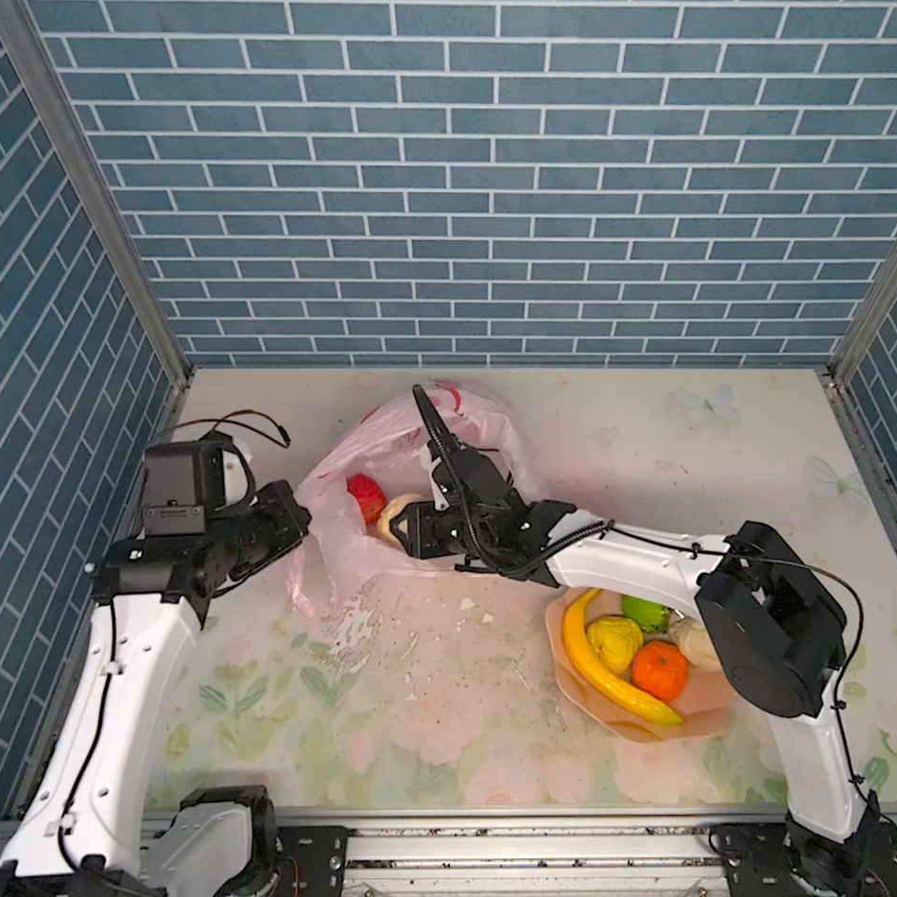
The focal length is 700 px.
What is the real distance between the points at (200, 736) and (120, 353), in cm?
59.5
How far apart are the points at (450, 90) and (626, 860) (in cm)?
94.1
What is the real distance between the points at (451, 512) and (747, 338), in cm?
74.5
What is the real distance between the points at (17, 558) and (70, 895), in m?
0.59
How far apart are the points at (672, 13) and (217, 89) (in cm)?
57.1
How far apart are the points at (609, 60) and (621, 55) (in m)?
0.02
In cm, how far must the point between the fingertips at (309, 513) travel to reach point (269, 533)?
11.3
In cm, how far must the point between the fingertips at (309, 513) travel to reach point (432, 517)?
14.2
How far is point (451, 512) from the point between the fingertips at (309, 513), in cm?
17.9
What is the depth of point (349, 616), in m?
0.94
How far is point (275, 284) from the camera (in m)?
1.13
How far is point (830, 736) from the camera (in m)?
0.58
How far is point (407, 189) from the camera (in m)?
1.00
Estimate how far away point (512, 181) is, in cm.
99.4
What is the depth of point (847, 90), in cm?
89.9
